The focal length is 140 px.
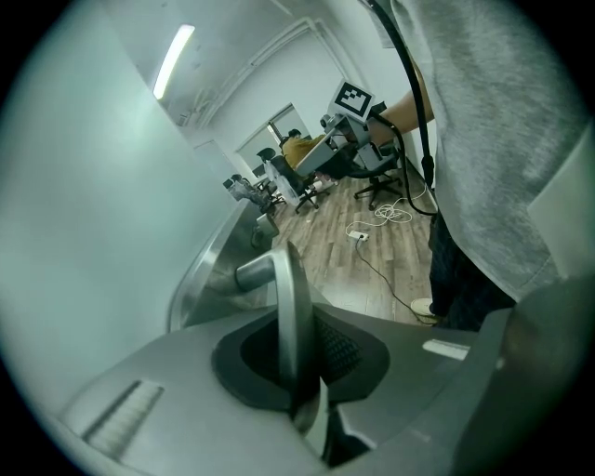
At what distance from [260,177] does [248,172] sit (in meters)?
0.429

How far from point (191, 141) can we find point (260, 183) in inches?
78.06

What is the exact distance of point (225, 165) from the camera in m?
3.130

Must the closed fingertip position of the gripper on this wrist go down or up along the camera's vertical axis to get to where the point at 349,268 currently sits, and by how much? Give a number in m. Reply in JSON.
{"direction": "down", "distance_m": 0.246}

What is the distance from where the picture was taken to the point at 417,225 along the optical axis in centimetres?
102.0

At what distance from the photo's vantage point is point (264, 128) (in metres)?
2.746

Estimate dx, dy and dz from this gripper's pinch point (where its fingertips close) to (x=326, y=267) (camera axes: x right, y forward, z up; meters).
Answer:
(0.278, 1.183, -0.264)

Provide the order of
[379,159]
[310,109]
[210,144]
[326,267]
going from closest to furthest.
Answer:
1. [379,159]
2. [326,267]
3. [310,109]
4. [210,144]

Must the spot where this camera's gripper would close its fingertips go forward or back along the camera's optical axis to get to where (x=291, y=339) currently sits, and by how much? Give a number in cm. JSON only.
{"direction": "back", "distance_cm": 4.6}

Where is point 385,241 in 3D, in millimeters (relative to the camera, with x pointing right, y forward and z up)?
(792, 1125, -64)

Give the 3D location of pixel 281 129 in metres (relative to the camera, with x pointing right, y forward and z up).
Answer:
(-0.348, 2.698, 2.350)

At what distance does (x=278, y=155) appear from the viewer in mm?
1745

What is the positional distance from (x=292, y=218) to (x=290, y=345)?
2348 millimetres

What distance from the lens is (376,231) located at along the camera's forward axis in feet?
4.104

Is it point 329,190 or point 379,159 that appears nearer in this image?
point 379,159

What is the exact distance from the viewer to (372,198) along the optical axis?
58.06 inches

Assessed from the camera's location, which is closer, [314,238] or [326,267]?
[326,267]

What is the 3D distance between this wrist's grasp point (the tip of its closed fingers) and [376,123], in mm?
340

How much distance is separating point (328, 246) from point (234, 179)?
2.326 metres

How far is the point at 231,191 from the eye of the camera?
2.771 meters

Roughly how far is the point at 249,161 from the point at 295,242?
2.904 meters

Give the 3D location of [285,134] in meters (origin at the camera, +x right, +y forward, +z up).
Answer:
(-0.245, 2.749, 2.251)

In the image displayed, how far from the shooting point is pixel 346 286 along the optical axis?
1051 millimetres

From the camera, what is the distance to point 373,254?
111.2cm

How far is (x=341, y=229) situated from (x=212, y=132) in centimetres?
399.0

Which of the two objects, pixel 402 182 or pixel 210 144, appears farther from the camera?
pixel 210 144

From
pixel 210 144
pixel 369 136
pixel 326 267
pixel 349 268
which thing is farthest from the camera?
pixel 210 144
